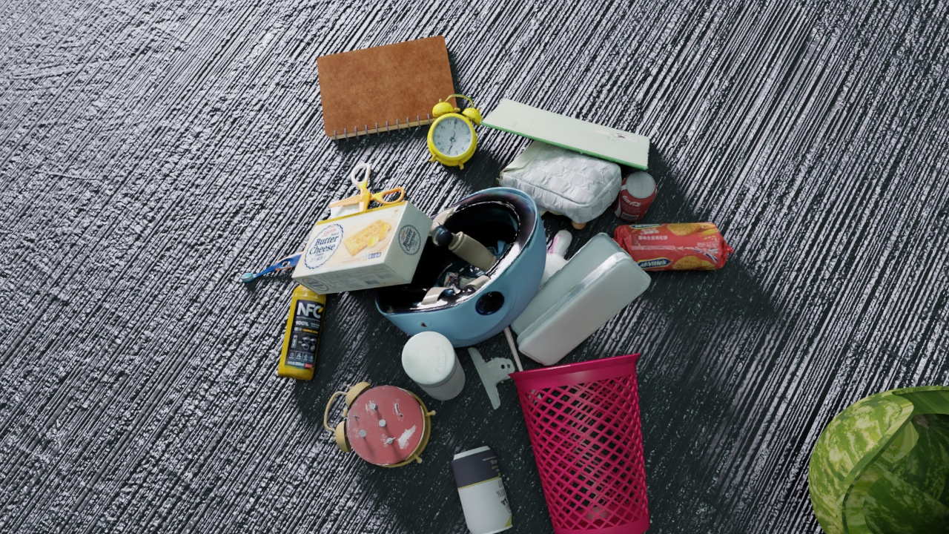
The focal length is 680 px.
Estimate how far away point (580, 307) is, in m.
0.957
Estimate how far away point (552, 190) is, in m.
0.984
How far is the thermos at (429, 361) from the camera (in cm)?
92.8
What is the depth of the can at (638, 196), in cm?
105.1
